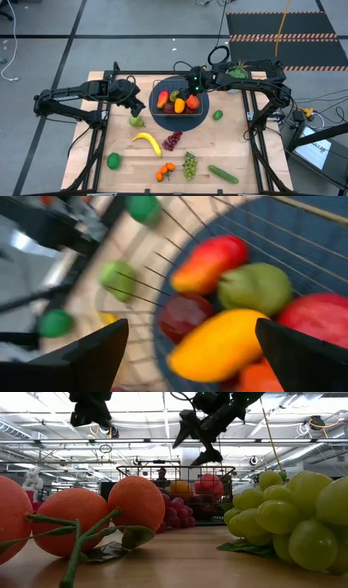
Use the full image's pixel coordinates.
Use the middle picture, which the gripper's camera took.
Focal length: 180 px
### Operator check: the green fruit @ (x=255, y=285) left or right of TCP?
right

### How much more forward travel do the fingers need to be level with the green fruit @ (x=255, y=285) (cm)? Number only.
7.9

